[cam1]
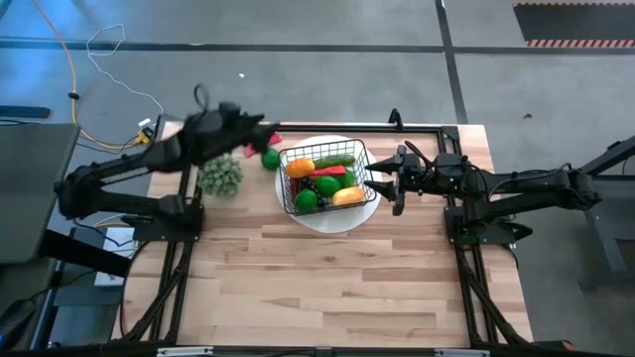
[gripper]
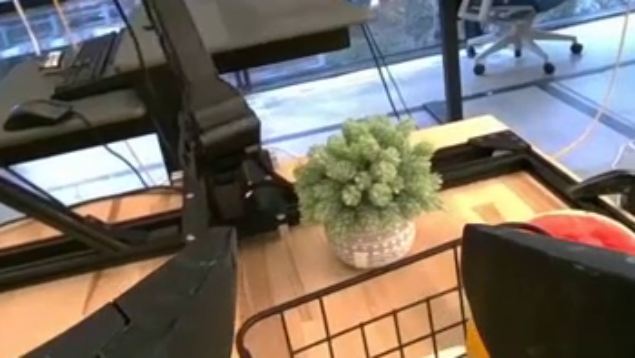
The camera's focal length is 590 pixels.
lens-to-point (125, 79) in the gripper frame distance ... 107.1 cm.
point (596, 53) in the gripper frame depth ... 371.0 cm.
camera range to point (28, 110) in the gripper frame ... 99.6 cm.
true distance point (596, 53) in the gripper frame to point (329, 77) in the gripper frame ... 169.6 cm.
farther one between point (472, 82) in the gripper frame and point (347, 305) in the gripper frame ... Point (472, 82) in the gripper frame.
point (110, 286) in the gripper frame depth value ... 64.4 cm.
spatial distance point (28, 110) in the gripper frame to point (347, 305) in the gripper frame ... 73.1 cm.
